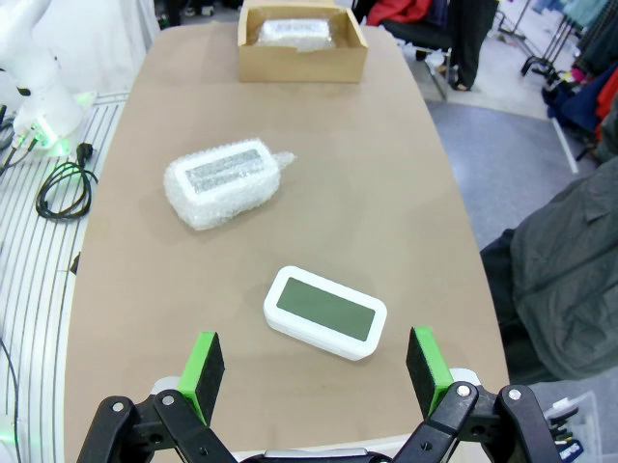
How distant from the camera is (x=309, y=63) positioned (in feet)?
2.00

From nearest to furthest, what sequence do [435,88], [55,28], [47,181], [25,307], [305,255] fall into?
1. [305,255]
2. [25,307]
3. [47,181]
4. [55,28]
5. [435,88]

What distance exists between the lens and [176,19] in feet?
6.01

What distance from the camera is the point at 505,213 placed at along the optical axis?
1734mm

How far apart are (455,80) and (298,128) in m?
2.18

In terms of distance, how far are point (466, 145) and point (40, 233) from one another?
2.13 metres

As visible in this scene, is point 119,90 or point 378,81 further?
point 119,90

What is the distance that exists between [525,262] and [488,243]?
1.21 m

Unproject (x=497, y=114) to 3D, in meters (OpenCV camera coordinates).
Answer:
(1.357, -0.891, 2.171)

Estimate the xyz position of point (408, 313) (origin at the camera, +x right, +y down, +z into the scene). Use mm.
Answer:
(132, 100, 445)

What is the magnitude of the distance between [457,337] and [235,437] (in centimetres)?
31.0

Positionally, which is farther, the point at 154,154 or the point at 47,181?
the point at 47,181

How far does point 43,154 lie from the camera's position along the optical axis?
0.66 metres

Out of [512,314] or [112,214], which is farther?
[512,314]

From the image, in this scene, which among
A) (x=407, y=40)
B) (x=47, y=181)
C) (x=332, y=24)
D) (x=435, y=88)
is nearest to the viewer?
(x=47, y=181)

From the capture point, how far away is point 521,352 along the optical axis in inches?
23.73

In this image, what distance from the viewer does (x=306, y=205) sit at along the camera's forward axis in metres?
0.51

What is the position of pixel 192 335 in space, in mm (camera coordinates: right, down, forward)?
(-143, 120, 406)

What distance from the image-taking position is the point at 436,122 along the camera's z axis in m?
2.01

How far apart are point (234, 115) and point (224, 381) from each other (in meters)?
0.44

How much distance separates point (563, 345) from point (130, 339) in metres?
0.68

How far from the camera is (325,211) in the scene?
1.669 feet

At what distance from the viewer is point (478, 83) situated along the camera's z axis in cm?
232.9
